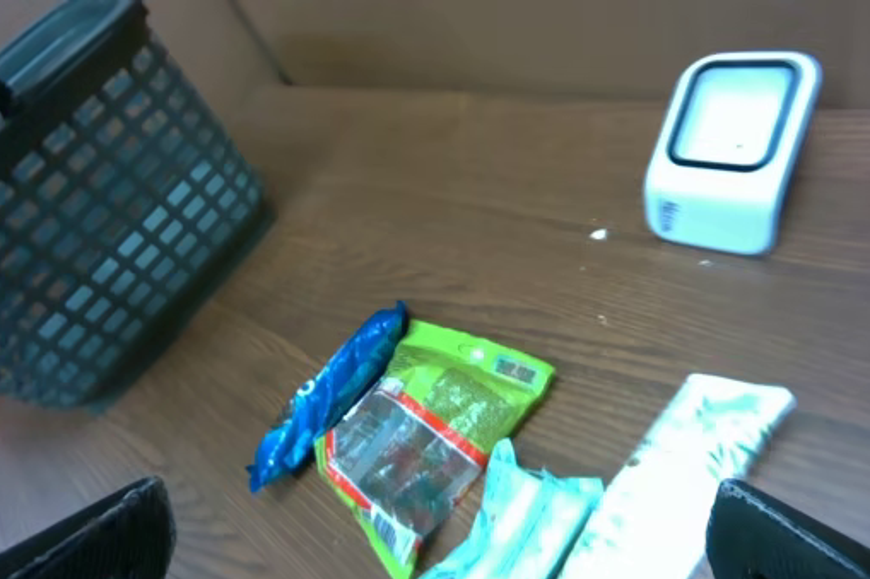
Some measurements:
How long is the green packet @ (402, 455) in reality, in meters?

Around 0.161 meters, longest side.

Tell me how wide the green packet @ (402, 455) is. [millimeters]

The green packet @ (402, 455): about 105 millimeters.

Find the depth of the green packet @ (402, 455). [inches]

Around 15.5 inches.

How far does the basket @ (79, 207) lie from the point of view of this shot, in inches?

I'd estimate 20.6 inches.

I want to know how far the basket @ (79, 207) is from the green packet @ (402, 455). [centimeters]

About 39.5 centimeters apart.

